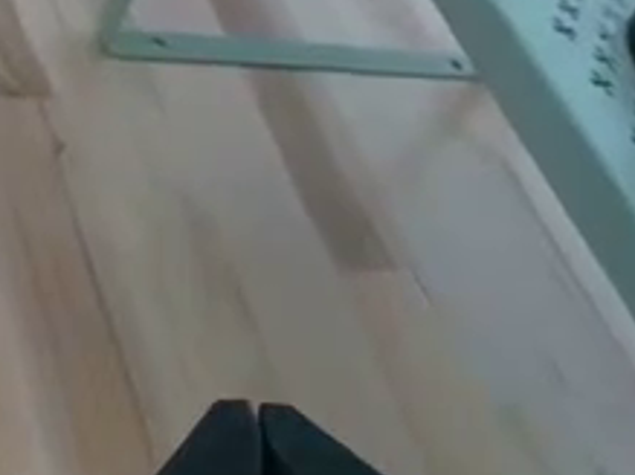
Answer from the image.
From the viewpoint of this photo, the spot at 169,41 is 0.40 m away.
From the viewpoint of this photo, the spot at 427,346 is 0.36 m away.
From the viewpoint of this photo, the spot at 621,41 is 0.23 m away.
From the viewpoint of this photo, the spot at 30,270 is 0.29 m away.
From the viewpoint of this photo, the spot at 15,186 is 0.31 m away.
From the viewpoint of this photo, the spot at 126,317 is 0.30 m away.
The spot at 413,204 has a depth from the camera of 0.41 m.
